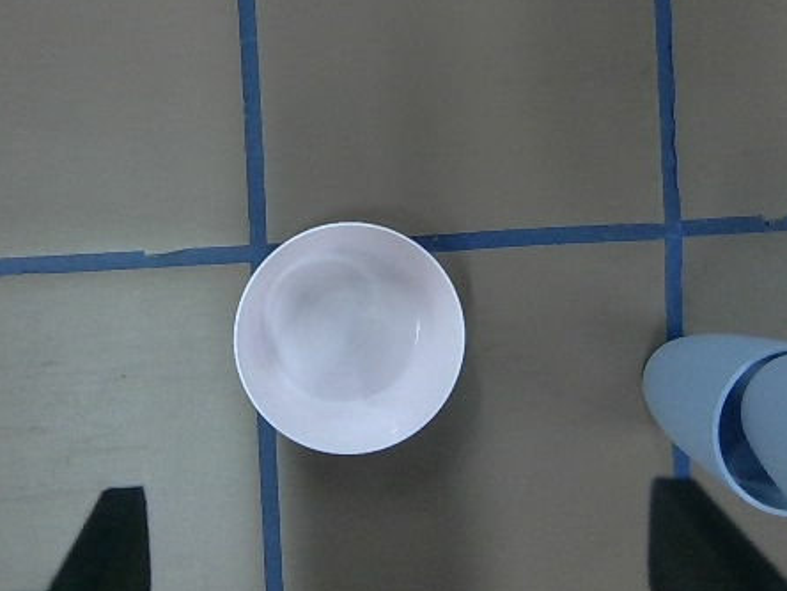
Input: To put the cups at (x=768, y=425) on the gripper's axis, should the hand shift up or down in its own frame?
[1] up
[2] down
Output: [2] down
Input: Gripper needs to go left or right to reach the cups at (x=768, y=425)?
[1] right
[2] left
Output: [1] right
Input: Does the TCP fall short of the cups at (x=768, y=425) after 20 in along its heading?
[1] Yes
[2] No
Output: [2] No
